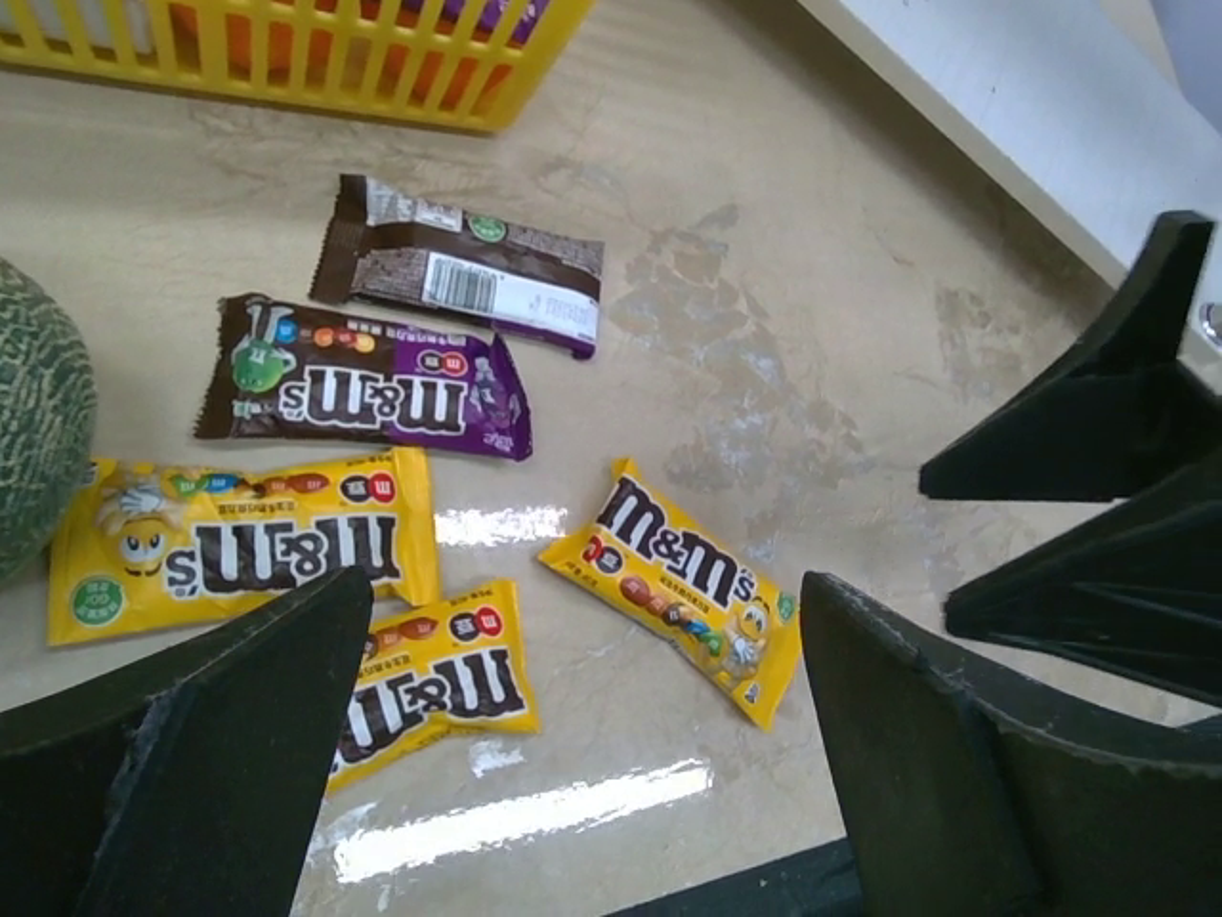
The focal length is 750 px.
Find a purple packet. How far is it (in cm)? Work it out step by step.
Pixel: (302, 373)
Edges: (216, 365), (521, 386)
Span in the image = sqrt((521 - 216)^2 + (386 - 365)^2) = 306 px
Actual span: about 12.0 cm
Depth = focal length * actual span / span in the image = 750 * 12.0 / 306 = 29.4 cm
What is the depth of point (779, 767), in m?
0.349
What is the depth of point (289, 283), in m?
0.313
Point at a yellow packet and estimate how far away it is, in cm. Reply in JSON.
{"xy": [159, 545], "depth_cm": 25.3}
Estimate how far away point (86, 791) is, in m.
0.069
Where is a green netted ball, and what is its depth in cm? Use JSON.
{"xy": [48, 396], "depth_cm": 19.4}
